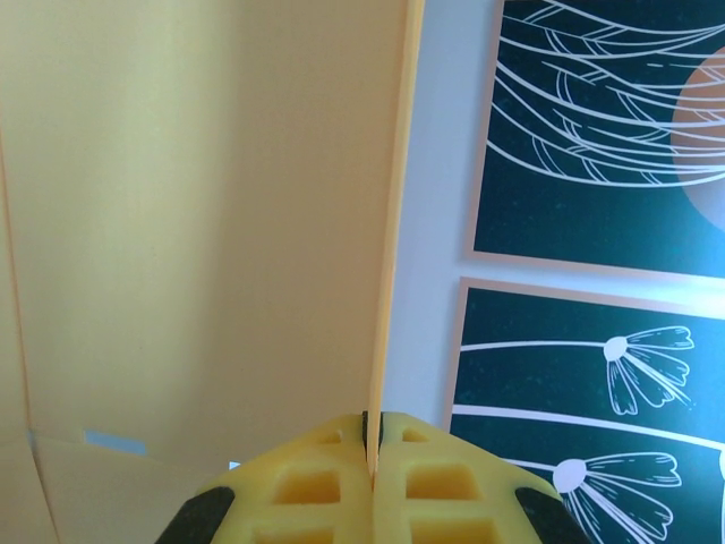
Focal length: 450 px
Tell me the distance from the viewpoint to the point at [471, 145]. 0.534 meters
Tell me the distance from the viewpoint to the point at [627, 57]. 0.500 meters
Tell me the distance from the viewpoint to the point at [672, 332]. 0.475 meters
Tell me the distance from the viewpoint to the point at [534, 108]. 0.520 meters
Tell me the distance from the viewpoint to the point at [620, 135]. 0.497 meters
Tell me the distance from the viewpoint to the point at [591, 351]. 0.492 meters
